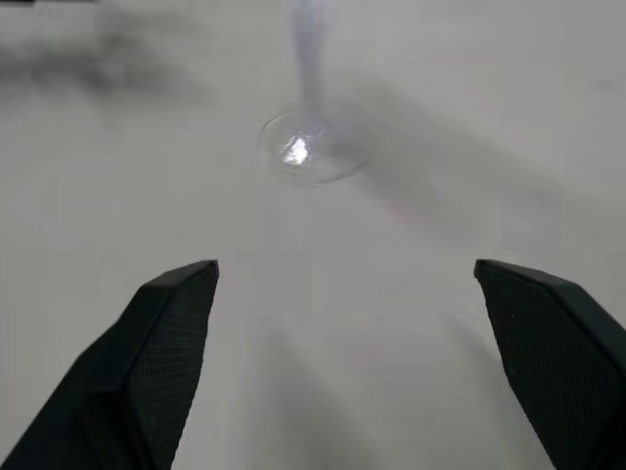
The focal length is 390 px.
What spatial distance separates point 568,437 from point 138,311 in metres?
0.079

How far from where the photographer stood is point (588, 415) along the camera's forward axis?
6.2 cm

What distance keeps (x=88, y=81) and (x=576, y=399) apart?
0.407 m

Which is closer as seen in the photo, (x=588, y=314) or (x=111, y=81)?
(x=588, y=314)

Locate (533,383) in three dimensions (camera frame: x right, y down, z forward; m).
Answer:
(0.045, 0.030, 0.077)

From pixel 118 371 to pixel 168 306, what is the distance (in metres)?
0.015

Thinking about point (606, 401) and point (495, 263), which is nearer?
point (606, 401)

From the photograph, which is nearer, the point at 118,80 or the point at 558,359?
the point at 558,359

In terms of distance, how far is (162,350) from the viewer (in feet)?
0.219

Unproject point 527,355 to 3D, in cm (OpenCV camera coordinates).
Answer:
(4.6, 2.5, 7.9)

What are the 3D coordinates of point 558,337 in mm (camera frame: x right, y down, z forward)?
(46, 19, 69)

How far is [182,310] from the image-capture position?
76 millimetres

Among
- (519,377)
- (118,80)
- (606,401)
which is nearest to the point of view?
(606,401)

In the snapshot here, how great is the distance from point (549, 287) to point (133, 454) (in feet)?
0.258

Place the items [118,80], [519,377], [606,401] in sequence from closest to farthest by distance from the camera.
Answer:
1. [606,401]
2. [519,377]
3. [118,80]

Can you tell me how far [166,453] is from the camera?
6.8 cm

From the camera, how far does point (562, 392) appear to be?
0.068 m

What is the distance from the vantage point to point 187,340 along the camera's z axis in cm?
7.8

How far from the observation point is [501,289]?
8.8 cm

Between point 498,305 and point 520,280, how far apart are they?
0.52 inches

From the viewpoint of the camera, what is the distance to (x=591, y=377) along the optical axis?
0.062 m

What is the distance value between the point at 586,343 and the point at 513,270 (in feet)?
0.078

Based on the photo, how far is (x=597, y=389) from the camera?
2.38 inches
